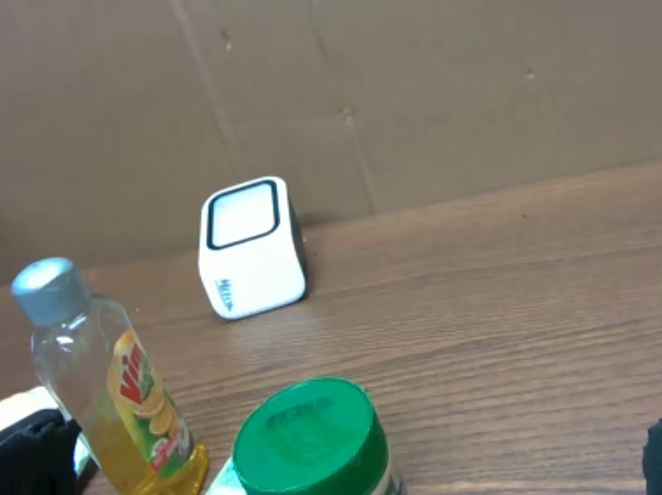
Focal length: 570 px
> Say whether the arm needs to shift left or right to align with the green-lidded jar seen at (319, 464).
left
> How far does the green-lidded jar seen at (319, 464) lie from the point of view of this shot? No need to be exact.
23 cm
> Operator here: in the gripper camera, should I jog up or down to aim at the green-lidded jar seen at (319, 464)?
down
